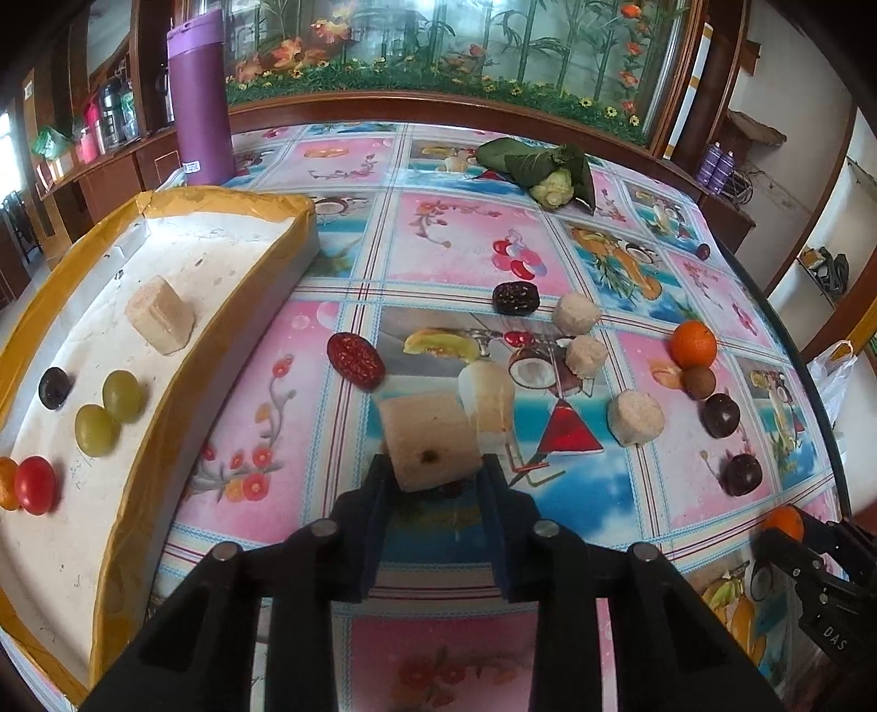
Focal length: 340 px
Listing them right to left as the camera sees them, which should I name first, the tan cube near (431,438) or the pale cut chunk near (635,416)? the pale cut chunk
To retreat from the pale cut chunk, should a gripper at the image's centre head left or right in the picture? left
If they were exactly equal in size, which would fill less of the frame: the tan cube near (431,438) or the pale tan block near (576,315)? the pale tan block
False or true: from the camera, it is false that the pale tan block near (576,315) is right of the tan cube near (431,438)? false
